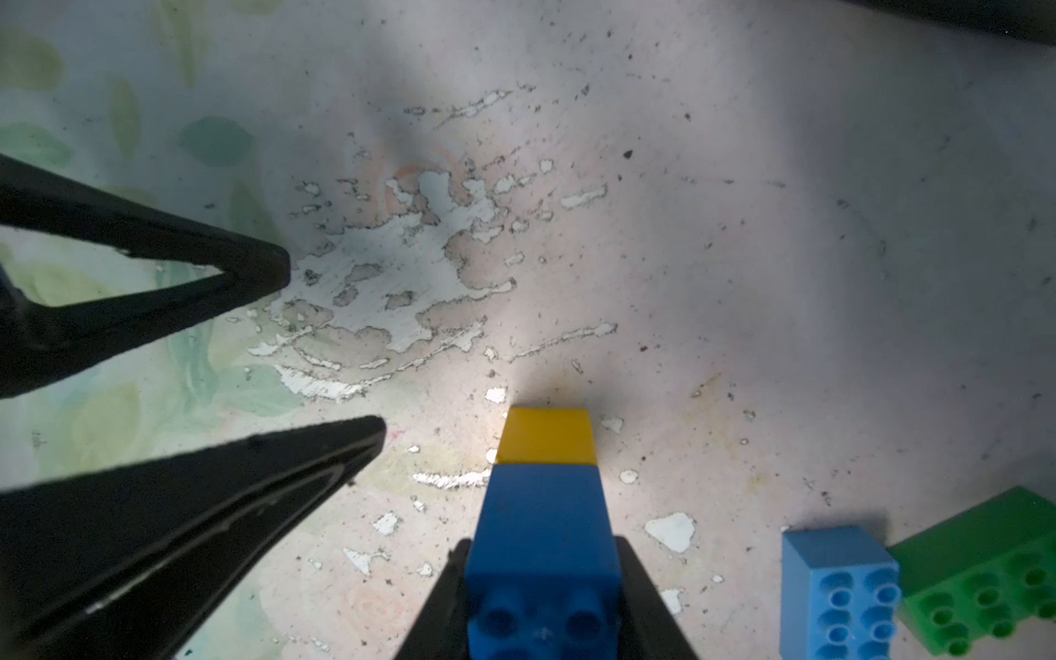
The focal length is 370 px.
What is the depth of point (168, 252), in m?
0.090
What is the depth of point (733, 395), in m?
0.146
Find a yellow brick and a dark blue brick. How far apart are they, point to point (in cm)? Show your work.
Yellow brick: pixel (547, 435), depth: about 12.8 cm
Dark blue brick: pixel (543, 526), depth: about 8.6 cm
Offset in the image plane: about 1.0 cm
Depth offset = 12.8 - 8.6 = 4.2 cm
Total distance = sqrt(offset in the image plane^2 + depth offset^2) = sqrt(1.0^2 + 4.2^2) = 4.3 cm
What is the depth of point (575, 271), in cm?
13.8
